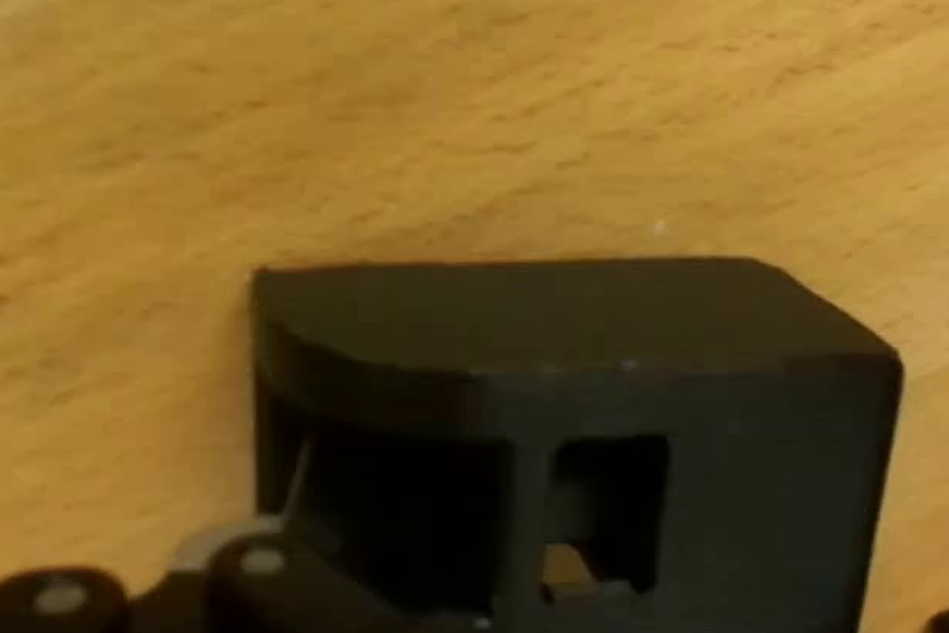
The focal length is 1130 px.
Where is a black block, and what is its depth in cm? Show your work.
Location: (576, 437)
Endpoints: (258, 471), (886, 458)
Size in the image = √((886 - 258)² + (471 - 458)²) = 628 px
True size ≈ 8.6 cm
Depth = focal length × true size / size in the image = 1130 × 8.6 / 628 = 15.5 cm
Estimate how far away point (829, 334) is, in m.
0.15
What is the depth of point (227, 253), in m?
0.17
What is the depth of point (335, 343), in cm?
14.3
